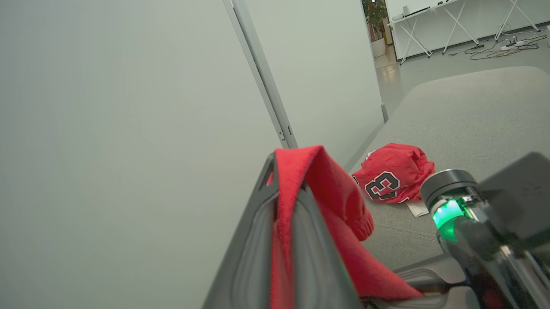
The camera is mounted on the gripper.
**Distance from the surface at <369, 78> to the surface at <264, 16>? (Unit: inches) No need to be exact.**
34in

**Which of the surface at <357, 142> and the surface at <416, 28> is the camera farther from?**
The surface at <416, 28>

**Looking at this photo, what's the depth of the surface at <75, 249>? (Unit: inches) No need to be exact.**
15in

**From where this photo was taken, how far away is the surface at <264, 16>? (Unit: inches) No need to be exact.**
28in

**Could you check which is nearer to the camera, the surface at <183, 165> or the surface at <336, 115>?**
The surface at <183, 165>

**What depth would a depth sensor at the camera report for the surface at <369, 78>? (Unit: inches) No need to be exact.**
52in

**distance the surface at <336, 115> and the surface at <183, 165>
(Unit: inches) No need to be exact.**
30in

